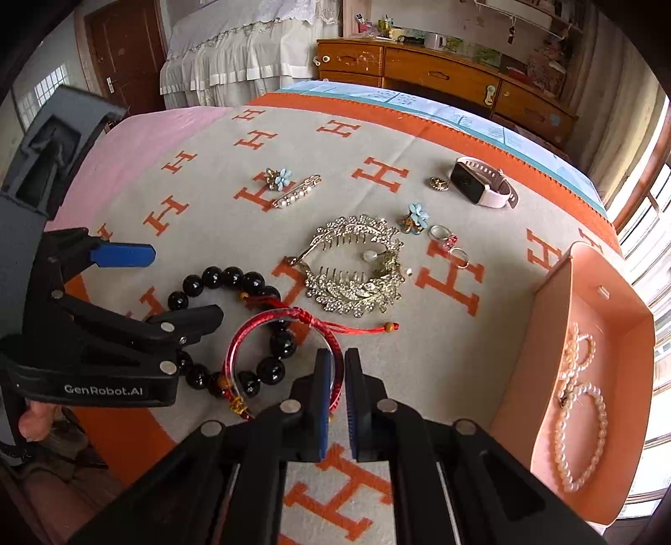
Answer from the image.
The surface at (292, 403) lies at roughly 7.6 cm from the camera.
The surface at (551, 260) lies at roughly 16.9 cm from the camera.
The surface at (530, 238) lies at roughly 18.2 cm from the camera.
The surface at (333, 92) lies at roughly 37.8 cm from the camera.
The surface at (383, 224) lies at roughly 17.7 cm from the camera.
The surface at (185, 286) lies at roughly 15.0 cm from the camera.
